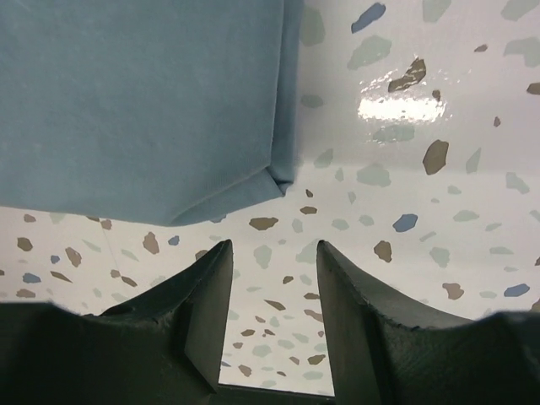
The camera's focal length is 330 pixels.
the cloth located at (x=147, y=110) horizontal side vs hand: Left.
gripper approach offset of the cloth: 4.7 cm.
